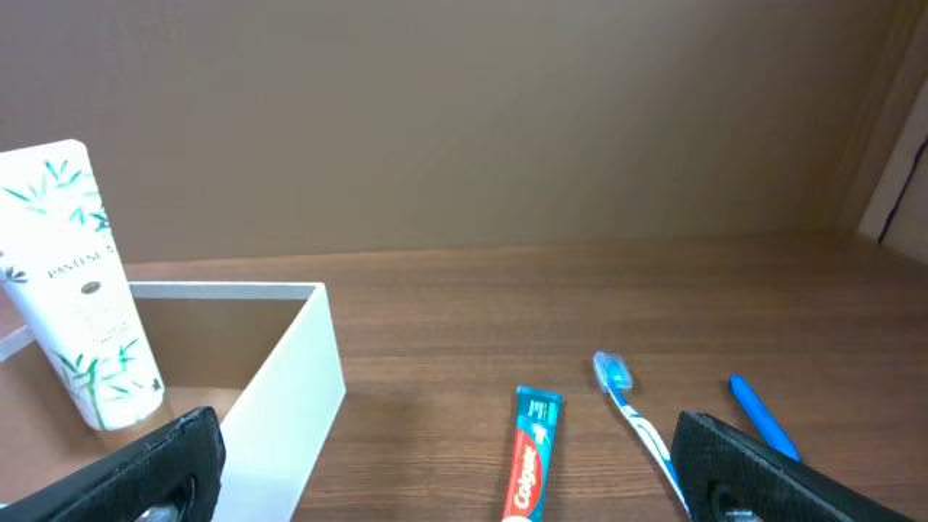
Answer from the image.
- fingertips to the toothpaste tube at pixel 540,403: 27.0 centimeters
- fingertip-to-toothbrush at pixel 614,376 lateral offset: right by 12.1 centimeters
- forward reach from the fingertips to the toothbrush at pixel 614,376: 23.0 centimeters
